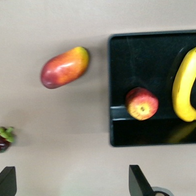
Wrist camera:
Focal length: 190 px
Up or down relative to the camera picture to get the arm pointing at the box at (x=143, y=61)?
up
Up or down relative to the camera picture to get the arm pointing at the banana at (x=186, y=83)?
up
Up or down relative to the camera picture to get the arm pointing at the apple at (x=141, y=103)?
up
Up or down relative to the camera picture to get the arm pointing at the oblong red-and-yellow fruit at (x=65, y=67)?
up
How far does the hand have to reach forward to get level with the apple at (x=141, y=103) in centimeters? Roughly is fine. Just the number.
26
Which side of the fingers is the box at (x=143, y=61) on, and how far over in centimeters? Roughly is fine.
14 to the right
Would you say the oblong red-and-yellow fruit at (x=65, y=67) is left or right of the gripper?
left
